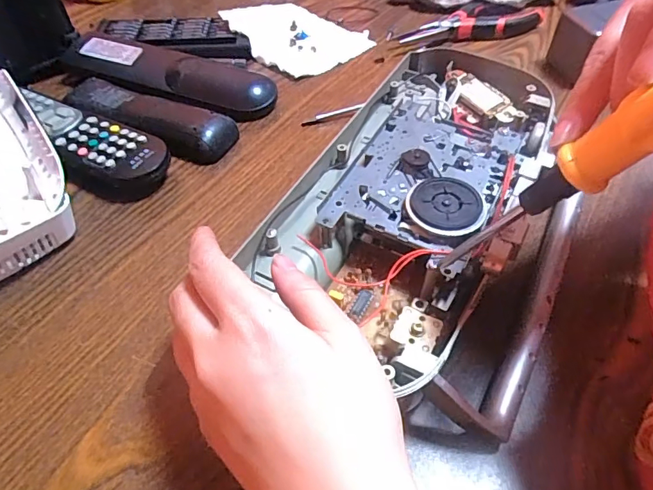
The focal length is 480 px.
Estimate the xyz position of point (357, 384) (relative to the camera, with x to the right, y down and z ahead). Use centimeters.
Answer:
(1.1, 5.1, 17.5)

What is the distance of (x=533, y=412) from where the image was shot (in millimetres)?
244

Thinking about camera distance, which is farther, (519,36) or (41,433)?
(519,36)

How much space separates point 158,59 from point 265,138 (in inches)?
5.17

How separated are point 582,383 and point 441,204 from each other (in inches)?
4.73

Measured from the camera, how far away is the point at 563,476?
0.224 meters

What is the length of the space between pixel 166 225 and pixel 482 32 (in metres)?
0.368

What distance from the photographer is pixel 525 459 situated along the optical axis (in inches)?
9.00

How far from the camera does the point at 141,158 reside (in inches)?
13.24

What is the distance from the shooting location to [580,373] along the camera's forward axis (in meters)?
0.258

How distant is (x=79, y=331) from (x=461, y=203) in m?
0.225

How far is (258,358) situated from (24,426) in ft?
0.512

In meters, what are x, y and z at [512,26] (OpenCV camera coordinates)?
(0.190, -0.223, 0.491)

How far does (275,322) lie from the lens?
0.562 ft

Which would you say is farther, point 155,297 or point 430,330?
point 155,297

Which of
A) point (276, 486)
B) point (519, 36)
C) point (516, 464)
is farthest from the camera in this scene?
point (519, 36)

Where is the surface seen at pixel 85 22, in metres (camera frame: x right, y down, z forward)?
(-0.255, -0.236, 0.508)

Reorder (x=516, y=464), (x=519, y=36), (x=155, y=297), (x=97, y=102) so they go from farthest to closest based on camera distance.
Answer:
(x=519, y=36) → (x=97, y=102) → (x=155, y=297) → (x=516, y=464)

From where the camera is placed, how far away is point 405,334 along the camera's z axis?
23.4cm

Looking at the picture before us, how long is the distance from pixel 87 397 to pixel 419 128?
24.6 cm

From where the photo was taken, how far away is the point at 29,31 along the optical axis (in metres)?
0.403

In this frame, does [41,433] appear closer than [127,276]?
Yes

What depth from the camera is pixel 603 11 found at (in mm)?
420
